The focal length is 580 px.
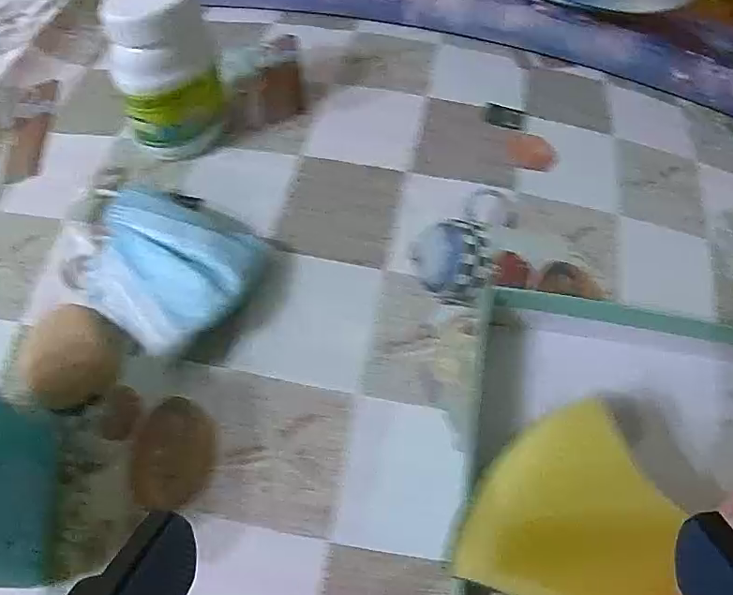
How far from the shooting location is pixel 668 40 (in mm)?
352

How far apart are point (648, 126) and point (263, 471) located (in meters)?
0.329

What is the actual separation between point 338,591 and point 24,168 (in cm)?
31.4

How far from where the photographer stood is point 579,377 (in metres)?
0.257

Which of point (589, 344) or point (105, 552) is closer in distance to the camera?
point (105, 552)

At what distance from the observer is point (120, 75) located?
0.887 ft

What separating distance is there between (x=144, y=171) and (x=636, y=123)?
321 mm

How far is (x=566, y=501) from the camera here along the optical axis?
165 millimetres

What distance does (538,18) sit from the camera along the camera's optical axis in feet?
1.210

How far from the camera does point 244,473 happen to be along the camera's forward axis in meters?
0.236

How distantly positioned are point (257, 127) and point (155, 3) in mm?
111

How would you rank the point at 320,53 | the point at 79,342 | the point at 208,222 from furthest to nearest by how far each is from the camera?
the point at 320,53
the point at 208,222
the point at 79,342

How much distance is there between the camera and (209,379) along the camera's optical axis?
258 millimetres

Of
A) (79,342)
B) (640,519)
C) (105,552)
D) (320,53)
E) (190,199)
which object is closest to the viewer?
(640,519)

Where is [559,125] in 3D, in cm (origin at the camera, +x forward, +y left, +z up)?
(34.6, -12.1, 11.4)

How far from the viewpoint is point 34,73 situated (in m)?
0.353

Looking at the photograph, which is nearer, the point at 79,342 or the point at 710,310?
the point at 79,342

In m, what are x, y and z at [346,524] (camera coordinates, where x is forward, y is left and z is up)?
(0.227, 0.010, -0.094)

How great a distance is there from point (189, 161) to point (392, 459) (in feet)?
0.683

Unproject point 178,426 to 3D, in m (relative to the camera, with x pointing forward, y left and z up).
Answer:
(0.246, 0.086, -0.056)

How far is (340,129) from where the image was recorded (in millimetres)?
338

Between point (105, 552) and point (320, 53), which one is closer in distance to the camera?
point (105, 552)

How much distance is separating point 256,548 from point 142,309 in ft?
0.397
